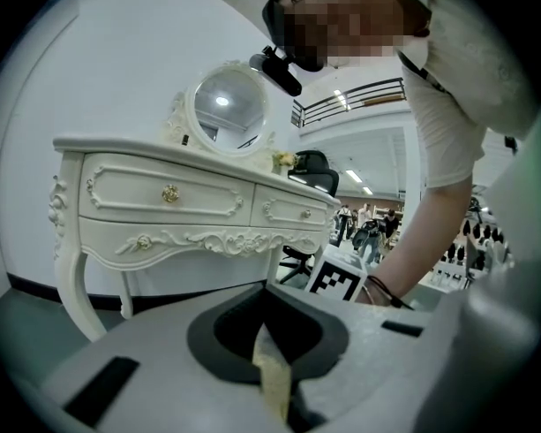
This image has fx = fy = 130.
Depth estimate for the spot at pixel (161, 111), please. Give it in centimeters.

Depth: 41.2 centimeters.

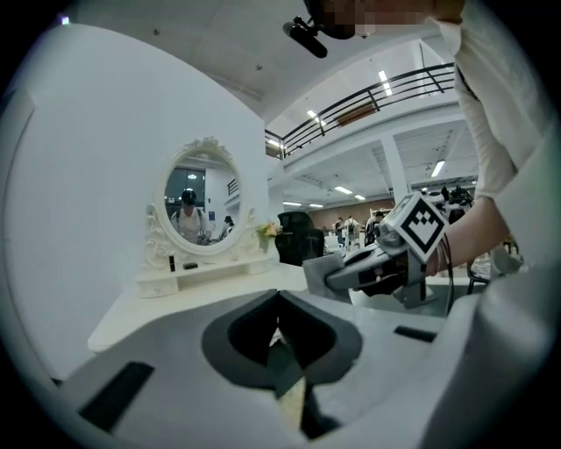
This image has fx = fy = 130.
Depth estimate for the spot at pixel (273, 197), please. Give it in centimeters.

Depth: 466.4 centimeters.

